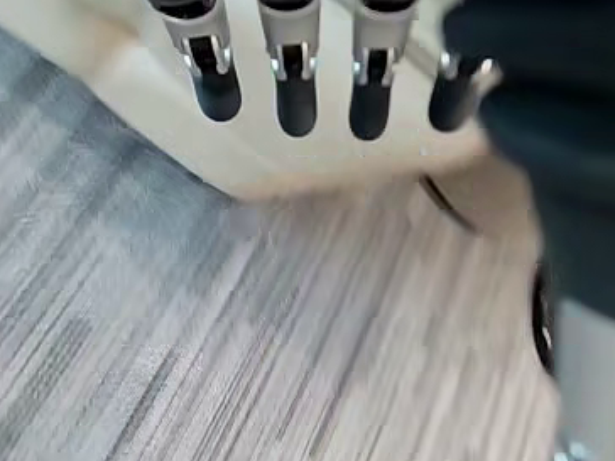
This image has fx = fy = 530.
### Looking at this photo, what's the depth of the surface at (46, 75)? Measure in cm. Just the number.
61.8

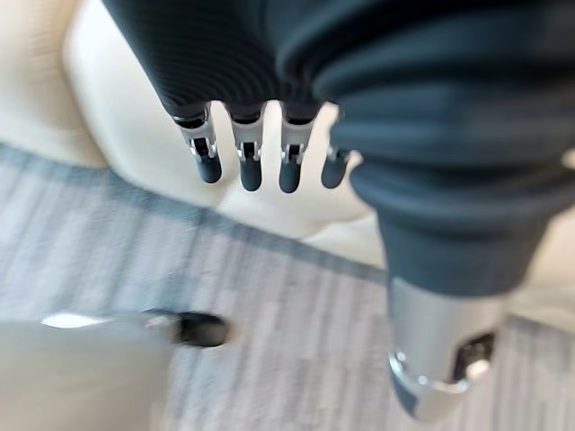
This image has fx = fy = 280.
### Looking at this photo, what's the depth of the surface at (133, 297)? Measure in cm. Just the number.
55.9

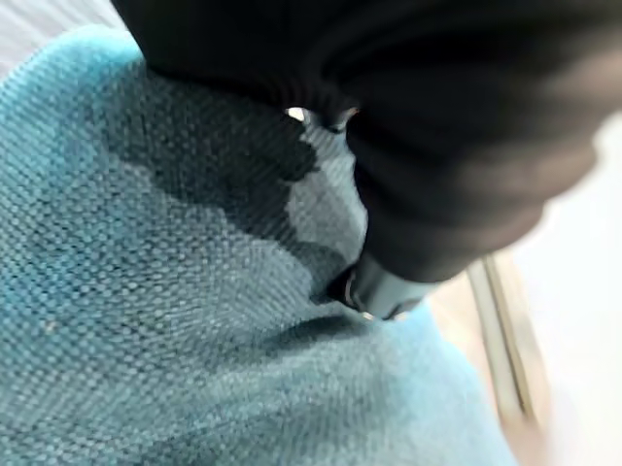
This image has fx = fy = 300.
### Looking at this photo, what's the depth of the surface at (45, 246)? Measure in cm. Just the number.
7.1

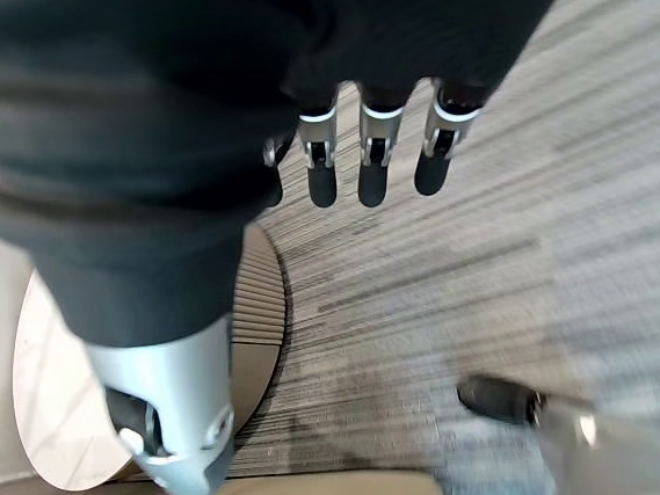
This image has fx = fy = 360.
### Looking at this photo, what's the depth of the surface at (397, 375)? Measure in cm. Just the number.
64.3

